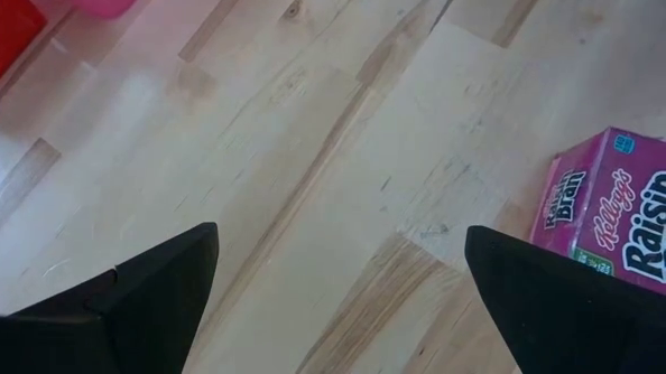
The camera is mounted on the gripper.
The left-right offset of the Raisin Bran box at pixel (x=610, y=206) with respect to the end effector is 11.8 cm right.
